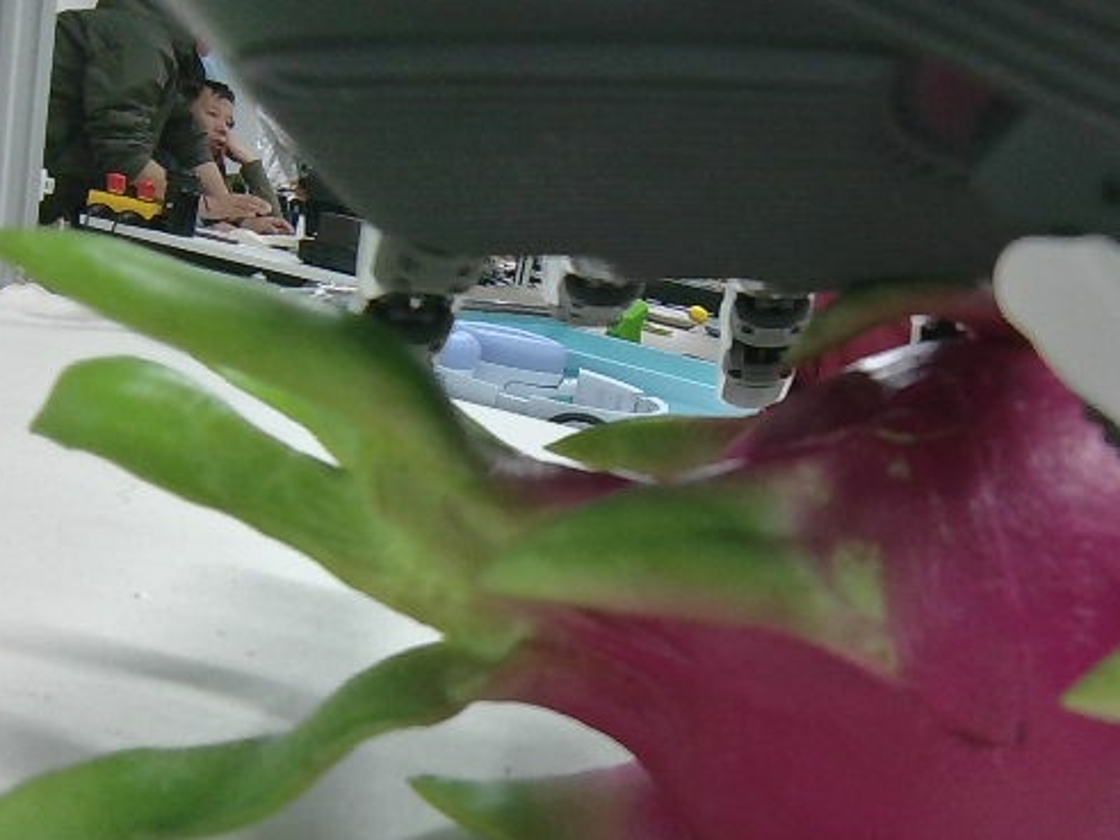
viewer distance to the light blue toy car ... 72.3cm.
